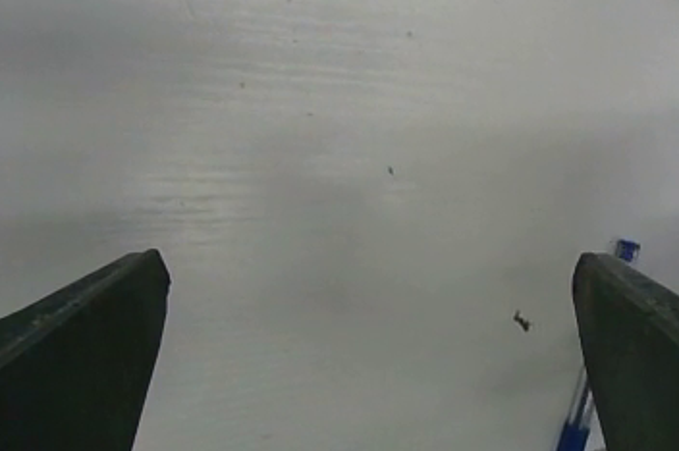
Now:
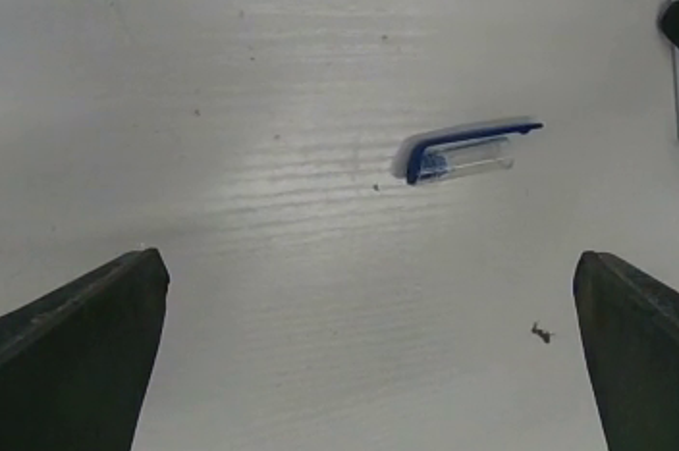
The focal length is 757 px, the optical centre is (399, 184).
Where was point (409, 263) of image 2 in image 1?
[413, 245]
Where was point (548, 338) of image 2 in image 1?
[528, 326]
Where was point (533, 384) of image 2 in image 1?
[511, 371]
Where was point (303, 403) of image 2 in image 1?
[308, 371]
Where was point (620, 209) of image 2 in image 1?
[597, 213]
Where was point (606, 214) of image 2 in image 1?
[585, 217]
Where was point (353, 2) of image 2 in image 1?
[386, 0]
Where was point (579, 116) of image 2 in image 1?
[568, 124]
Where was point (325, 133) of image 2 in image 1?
[351, 117]
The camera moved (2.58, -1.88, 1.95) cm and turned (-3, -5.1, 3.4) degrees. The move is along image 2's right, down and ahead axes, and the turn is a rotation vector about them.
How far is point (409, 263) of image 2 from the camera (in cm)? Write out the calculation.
In image 1: (413, 245)
Lens distortion: small
Corrected for the turn = (413, 245) rotated by (3, 5.1, -3.4) degrees = (483, 203)
Shift in x = 483 - 409 = 74 px
Pixels from centre = 483 - 399 = 84 px
Depth = (focal length * move right - pixels from centre * move ahead) / shift = (757 * 2.58 - 84 * 1.95) / 74 = (1953.06 - 163.8) / 74 = 1789.26 / 74 = 24.2 cm
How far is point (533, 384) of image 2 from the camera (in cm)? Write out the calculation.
In image 1: (511, 371)
Lens distortion: small
Corrected for the turn = (511, 371) rotated by (3, 5.1, -3.4) degrees = (589, 323)
Shift in y = 323 - 384 = -61 px
Pixels from centre = 323 - 184 = 139 px
Depth = (focal length * move down - pixels from centre * move ahead) / shift = (757 * (-1.88) - 139 * 1.95) / (-61) = (-1423.16 - 271.05) / (-61) = -1694.21 / (-61) = 27.8 cm
